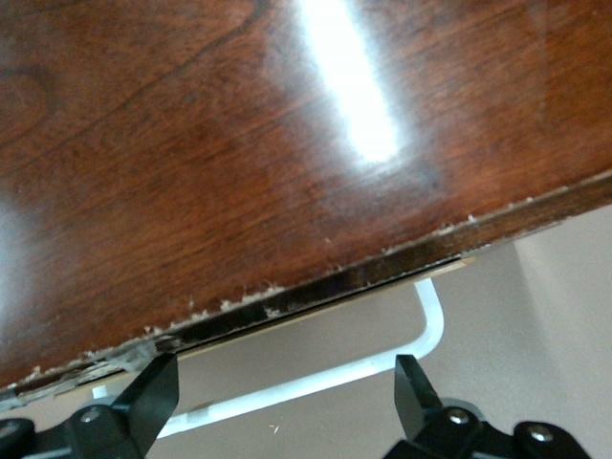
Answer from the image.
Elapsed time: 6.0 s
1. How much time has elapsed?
6.0 seconds
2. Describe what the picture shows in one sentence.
A shiny brown wooden surface with a chipped edge sits above a pale drawer or panel with a handle, and two black gripper fingers reach in from the bottom.
3. Is point x=77, y=85 nearer than 60 millimetres to the camera or not? (Y/N)
N
4. Estimate depth: the white handle seen at x=316, y=382.
308 millimetres
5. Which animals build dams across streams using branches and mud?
Beavers build dams across streams using branches and mud.
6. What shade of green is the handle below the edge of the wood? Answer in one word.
White
7. Tell me which of point x=580, y=267 and point x=469, y=89 sits nearer to the lens.
point x=469, y=89
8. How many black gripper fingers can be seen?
There are two black gripper fingers.
